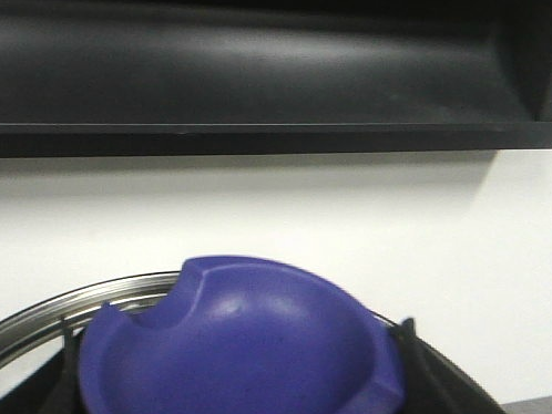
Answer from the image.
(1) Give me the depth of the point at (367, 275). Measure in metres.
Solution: approximately 0.516 metres
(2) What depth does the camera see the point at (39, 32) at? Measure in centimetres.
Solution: approximately 34.8 centimetres
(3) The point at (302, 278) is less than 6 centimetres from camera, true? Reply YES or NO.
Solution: NO
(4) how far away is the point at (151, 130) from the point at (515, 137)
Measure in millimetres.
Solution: approximately 290 millimetres
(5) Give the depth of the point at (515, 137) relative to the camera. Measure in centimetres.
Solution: approximately 45.0 centimetres
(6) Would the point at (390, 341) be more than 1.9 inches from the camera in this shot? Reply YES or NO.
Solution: YES
